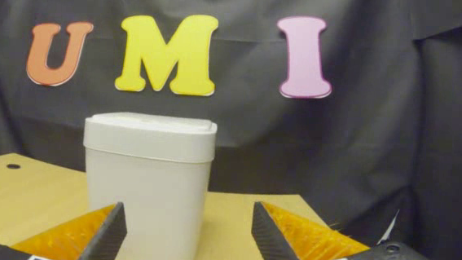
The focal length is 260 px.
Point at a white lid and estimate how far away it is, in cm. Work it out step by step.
Pixel: (135, 134)
Edge pixels: (85, 130), (215, 143)
Apparent span = sqrt((215 - 85)^2 + (143 - 130)^2) = 131 px
Actual span: about 18.7 cm
Depth = focal length * actual span / apparent span = 260 * 18.7 / 131 = 37.1 cm
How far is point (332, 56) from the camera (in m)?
0.743
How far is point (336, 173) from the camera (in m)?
0.732
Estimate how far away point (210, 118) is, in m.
0.830
